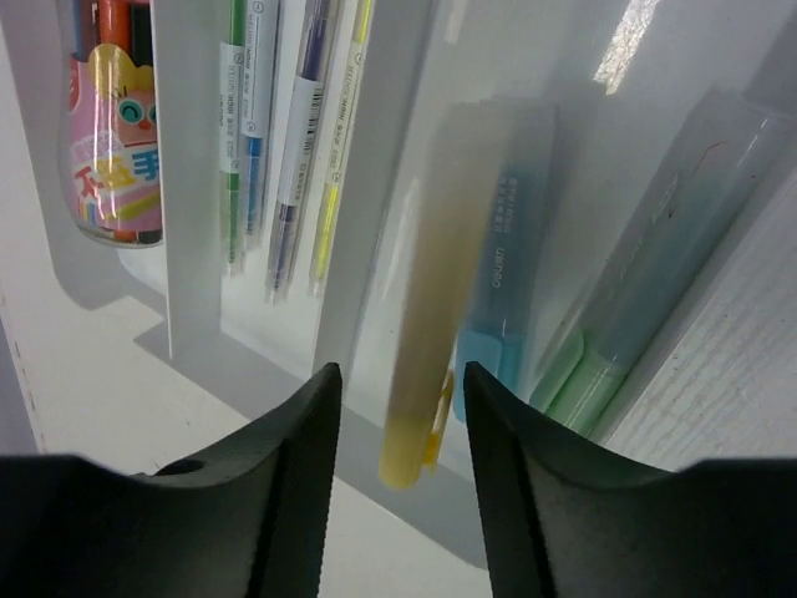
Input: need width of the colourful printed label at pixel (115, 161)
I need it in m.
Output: 0.031
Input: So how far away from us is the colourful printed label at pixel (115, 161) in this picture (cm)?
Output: 18.4
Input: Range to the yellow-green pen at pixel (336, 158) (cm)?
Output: 18.2
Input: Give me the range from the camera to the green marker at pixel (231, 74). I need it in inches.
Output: 7.3
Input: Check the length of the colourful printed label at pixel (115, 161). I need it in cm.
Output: 6.8
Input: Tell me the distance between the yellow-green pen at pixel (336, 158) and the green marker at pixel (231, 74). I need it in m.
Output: 0.054
